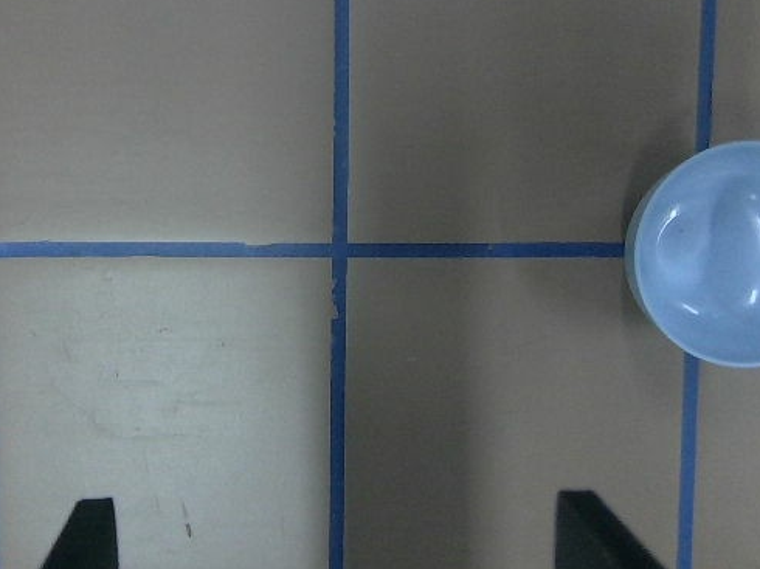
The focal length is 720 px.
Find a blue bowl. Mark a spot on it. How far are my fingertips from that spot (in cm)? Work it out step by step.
Where the fingertips would meet: pixel (331, 510), depth: about 16.0 cm
Blue bowl: pixel (697, 234), depth: about 47.3 cm
Forward = object depth - fingertip depth = 47.3 - 16.0 = 31.3 cm
Right of the fingertips: about 26.5 cm
Down from the fingertips: about -6.9 cm
Distance = sqrt(forward^2 + right^2 + down^2) = sqrt(31.3^2 + 26.5^2 + (-6.9)^2) = 41.6 cm
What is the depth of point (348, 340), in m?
0.49
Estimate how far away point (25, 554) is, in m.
0.50
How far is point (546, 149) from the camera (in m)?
0.48
